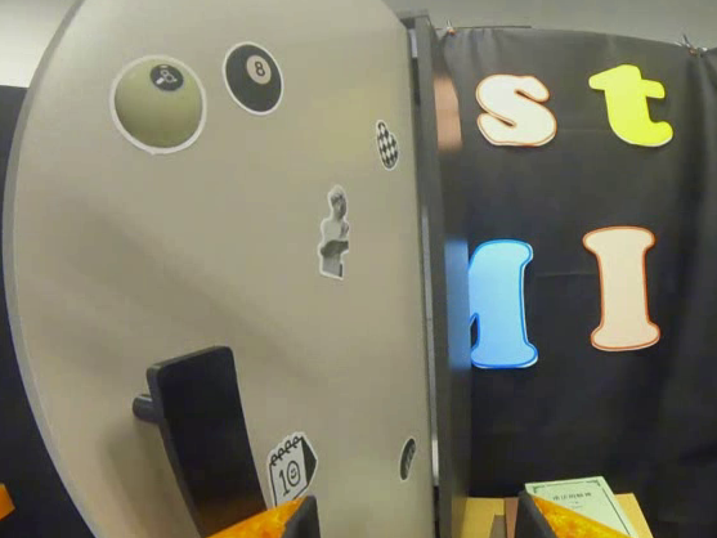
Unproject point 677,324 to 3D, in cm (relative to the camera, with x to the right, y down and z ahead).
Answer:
(72.6, 11.5, 73.3)

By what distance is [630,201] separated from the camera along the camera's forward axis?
806 millimetres

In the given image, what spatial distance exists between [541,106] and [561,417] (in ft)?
2.860

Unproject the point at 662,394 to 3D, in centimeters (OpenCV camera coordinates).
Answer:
(70.7, 30.7, 73.1)

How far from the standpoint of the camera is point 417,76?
0.419 metres

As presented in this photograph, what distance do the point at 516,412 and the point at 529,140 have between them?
743mm

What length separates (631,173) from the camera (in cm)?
80.8

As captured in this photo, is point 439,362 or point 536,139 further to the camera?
point 536,139

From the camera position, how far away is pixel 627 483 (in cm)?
73.6

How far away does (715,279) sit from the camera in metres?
0.682

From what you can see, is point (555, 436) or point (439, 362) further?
point (555, 436)

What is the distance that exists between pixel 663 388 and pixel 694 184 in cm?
57.0

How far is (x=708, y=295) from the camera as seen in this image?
689mm

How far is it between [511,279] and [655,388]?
0.461 metres

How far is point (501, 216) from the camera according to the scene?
2.978ft

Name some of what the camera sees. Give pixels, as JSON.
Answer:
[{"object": "door", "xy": [205, 249]}]

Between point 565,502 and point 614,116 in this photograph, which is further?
point 614,116

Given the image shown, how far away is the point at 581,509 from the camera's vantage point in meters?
0.531
